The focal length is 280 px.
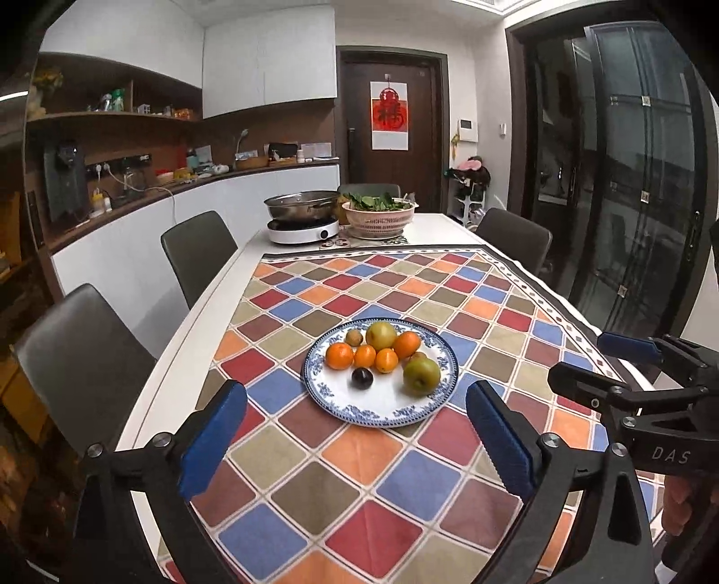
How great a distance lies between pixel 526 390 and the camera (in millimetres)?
333

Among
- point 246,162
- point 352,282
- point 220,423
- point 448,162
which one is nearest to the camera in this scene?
point 220,423

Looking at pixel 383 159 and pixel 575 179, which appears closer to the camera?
pixel 575 179

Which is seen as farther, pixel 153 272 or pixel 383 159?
pixel 383 159

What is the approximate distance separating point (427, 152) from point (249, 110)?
5.226 ft

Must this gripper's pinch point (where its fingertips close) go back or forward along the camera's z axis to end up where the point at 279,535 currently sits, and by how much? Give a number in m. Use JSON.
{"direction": "forward", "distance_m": 0.058}

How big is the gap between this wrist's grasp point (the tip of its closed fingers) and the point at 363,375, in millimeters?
228

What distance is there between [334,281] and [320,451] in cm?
42.6

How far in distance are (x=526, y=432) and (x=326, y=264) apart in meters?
0.695

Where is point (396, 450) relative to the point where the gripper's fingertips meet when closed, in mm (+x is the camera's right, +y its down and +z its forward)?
(45, 128, 147)

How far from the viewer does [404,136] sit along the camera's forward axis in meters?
2.136

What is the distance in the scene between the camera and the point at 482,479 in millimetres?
232

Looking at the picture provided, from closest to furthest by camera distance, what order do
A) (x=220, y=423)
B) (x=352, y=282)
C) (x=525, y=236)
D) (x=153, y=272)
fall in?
(x=220, y=423) < (x=352, y=282) < (x=525, y=236) < (x=153, y=272)

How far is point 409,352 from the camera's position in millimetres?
379

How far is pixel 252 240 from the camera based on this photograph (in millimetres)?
978

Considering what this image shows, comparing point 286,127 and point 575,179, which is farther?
point 286,127

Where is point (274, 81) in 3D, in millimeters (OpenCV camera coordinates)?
(-576, -1583, 1410)

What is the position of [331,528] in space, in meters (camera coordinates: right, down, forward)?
(-0.023, 0.212, 0.200)

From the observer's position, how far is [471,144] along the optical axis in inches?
79.63

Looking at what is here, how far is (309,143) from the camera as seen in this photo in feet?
6.306

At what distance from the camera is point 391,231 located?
87.6 cm

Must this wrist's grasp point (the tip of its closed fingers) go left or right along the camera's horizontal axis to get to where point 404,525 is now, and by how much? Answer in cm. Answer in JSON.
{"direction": "right", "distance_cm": 4.6}

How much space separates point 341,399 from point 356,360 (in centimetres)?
6.5

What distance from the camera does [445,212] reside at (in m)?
2.330

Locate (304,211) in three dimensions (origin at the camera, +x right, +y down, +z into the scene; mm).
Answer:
(-163, -292, 816)

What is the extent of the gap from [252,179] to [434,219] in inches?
54.72

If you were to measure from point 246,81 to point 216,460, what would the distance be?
223.0 cm
